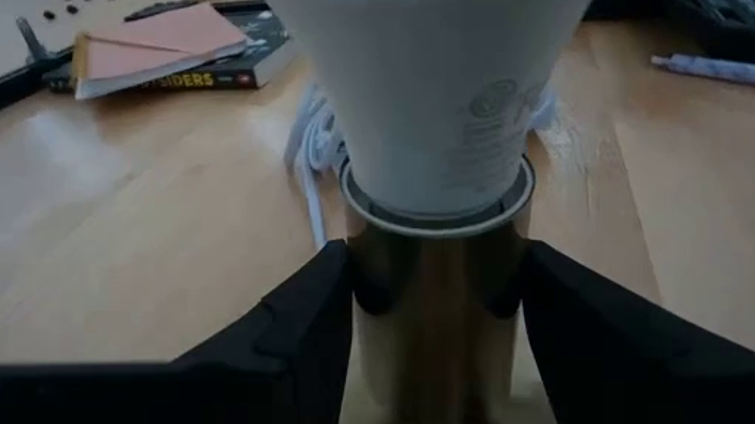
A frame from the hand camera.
[request] A hand sweeping in sideways from the right side of the frame would come level with which one first, the lightbulb or the book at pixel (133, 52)?
[reply] the lightbulb
[request] If the camera image were mistakenly flipped horizontally, would the book appear to the right or left of the gripper?
[reply] right
